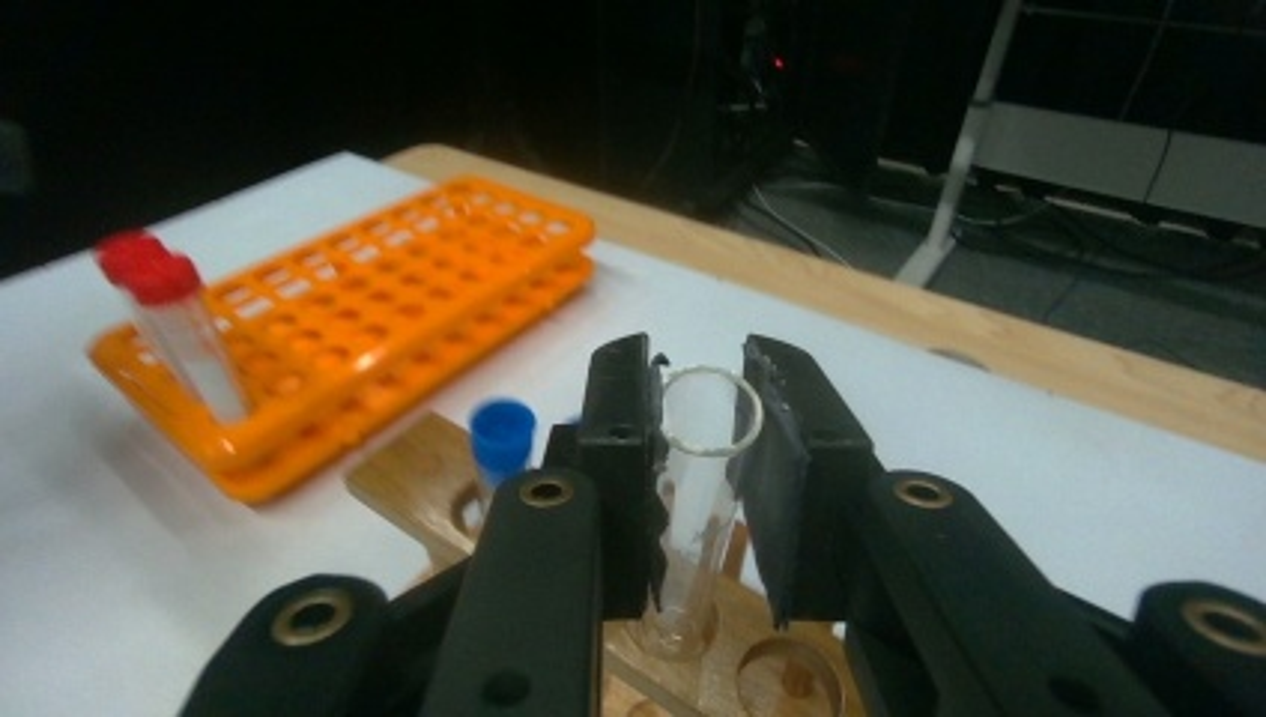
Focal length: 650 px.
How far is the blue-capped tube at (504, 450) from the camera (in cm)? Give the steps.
Physical span ~ 1.4 cm
Edge pixels: (473, 455), (529, 447)
Span in pixels = sqrt((529 - 473)**2 + (455 - 447)**2) = 57 px
Depth = focal length * physical span / span in pixels = 650 * 1.4 / 57 = 16.0 cm
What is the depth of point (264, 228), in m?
0.496
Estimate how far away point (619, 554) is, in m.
0.078
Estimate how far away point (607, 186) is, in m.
1.672
